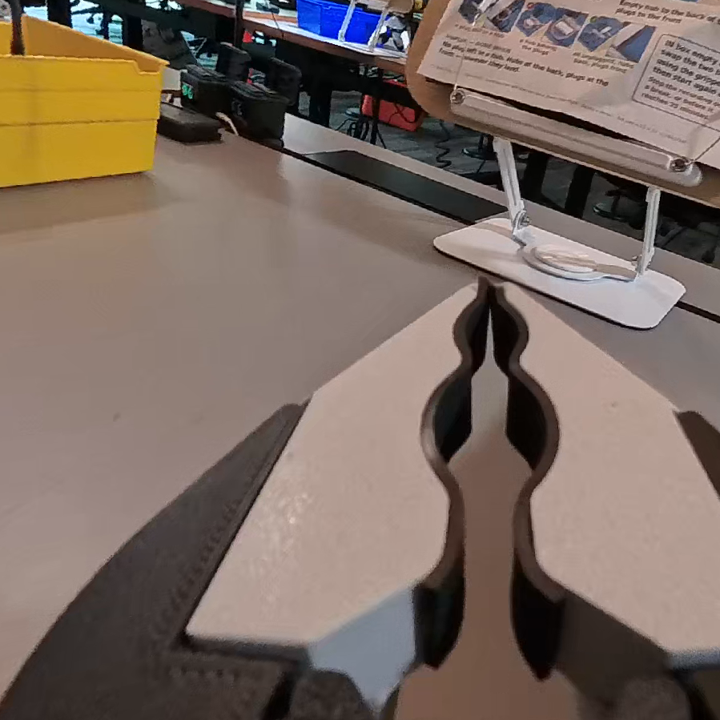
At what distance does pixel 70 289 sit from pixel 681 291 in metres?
0.510

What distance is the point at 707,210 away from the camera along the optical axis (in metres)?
2.238

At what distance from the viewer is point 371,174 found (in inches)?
31.51

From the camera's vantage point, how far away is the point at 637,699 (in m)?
0.056

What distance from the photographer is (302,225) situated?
24.06 inches

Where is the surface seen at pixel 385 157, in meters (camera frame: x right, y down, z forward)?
(0.051, -0.282, 0.887)

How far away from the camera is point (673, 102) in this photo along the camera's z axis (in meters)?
0.426

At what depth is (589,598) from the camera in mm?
65

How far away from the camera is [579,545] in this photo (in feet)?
0.233

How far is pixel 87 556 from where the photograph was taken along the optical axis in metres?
0.271

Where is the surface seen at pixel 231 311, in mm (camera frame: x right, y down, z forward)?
(-74, -35, 452)

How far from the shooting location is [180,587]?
0.076 meters

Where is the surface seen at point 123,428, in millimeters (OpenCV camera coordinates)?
(-103, 31, 337)
